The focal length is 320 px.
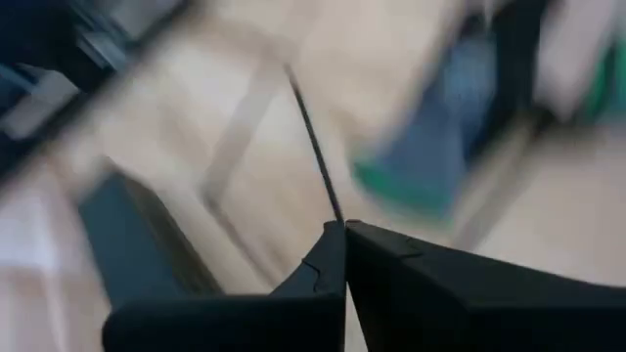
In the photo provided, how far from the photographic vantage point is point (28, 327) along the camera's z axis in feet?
1.01

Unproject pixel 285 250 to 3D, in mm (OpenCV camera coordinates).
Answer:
(-22, 53, 236)

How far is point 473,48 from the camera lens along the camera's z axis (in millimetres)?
239

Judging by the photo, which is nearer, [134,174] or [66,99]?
[134,174]

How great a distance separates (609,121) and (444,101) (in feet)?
0.31

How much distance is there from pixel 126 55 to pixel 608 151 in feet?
1.94

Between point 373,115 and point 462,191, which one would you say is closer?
point 462,191

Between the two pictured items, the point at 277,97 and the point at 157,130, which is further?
the point at 157,130

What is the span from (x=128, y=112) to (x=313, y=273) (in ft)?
1.48

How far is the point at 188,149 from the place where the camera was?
338mm

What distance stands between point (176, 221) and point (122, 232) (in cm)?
5.9

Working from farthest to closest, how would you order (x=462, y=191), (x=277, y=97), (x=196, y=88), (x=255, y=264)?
(x=196, y=88) > (x=277, y=97) > (x=255, y=264) > (x=462, y=191)

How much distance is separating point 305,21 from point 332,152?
190 millimetres

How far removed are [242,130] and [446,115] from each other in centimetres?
19.1

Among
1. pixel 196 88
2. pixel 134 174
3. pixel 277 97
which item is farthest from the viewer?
pixel 196 88

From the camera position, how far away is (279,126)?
0.30 metres

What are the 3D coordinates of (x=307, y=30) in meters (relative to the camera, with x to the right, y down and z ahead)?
(-0.008, -0.165, 0.352)

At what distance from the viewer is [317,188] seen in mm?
250

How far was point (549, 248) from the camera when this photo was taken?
17.2 cm

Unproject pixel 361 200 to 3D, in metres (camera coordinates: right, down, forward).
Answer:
(0.034, 0.016, 0.230)

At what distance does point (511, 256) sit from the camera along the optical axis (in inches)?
6.99

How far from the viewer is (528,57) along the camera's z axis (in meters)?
0.22

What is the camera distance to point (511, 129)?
210 mm
